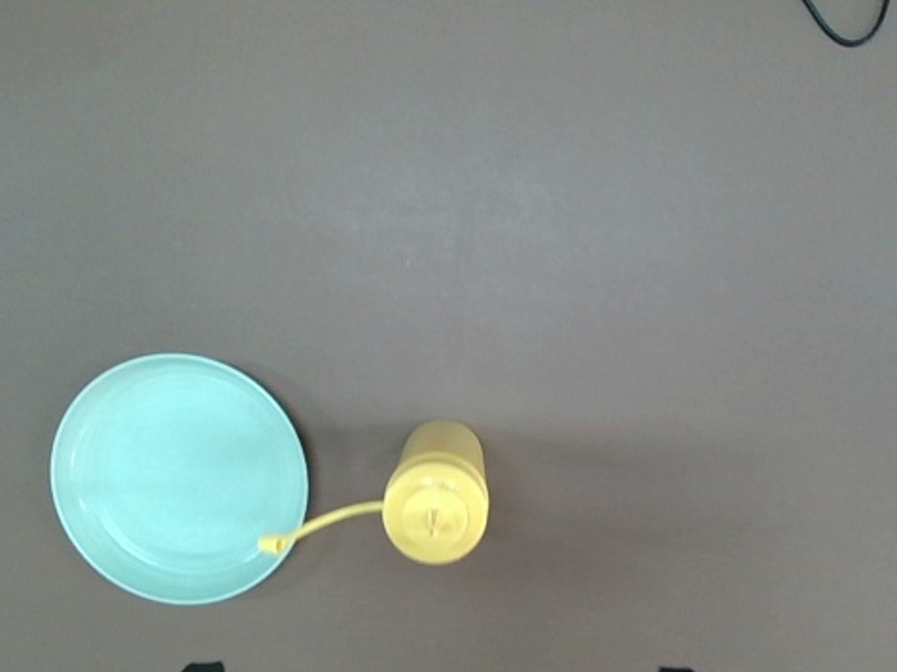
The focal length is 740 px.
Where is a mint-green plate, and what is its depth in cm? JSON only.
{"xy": [178, 462], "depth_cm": 58.0}
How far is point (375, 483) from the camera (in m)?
0.593
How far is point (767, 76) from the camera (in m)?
0.551
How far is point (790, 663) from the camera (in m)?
0.622
